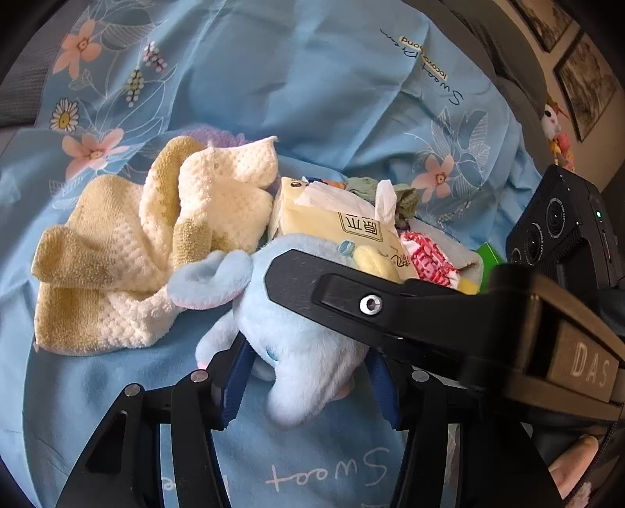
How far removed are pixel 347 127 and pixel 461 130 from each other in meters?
0.200

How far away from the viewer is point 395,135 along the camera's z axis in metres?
0.285

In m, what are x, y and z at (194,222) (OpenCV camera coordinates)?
(-0.070, -0.027, 0.132)

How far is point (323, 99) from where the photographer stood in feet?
0.812

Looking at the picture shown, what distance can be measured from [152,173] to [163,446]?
0.583 feet

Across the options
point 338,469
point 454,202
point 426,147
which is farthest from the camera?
point 454,202

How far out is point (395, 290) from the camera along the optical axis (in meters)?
0.060

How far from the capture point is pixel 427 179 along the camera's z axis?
33.2cm

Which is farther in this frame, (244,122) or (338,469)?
(244,122)

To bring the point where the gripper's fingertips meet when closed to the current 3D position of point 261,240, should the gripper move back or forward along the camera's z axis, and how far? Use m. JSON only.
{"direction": "forward", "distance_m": 0.069}

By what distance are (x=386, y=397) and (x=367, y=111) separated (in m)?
0.314

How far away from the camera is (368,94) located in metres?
0.243

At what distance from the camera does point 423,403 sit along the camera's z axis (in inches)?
2.48

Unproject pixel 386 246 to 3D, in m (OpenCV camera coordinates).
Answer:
(0.059, -0.016, 0.179)

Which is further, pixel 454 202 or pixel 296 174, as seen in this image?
pixel 454 202

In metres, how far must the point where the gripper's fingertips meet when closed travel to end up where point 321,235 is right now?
0.062

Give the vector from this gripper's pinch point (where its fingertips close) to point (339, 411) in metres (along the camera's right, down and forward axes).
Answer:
(0.020, 0.063, 0.012)

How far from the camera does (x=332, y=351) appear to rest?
81mm

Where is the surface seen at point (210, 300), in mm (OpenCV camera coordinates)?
(-41, 14, 93)

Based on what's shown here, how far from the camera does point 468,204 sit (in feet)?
1.294

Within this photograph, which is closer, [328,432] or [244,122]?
[328,432]

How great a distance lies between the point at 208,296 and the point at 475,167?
1.452 ft

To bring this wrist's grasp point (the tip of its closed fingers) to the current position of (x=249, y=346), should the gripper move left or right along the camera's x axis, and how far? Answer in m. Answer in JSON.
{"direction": "left", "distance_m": 0.026}

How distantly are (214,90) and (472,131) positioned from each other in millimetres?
400

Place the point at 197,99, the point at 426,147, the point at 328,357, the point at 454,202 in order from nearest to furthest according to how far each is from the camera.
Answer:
the point at 328,357
the point at 197,99
the point at 426,147
the point at 454,202

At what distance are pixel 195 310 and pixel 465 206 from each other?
0.487 meters

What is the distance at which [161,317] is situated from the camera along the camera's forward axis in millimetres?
111
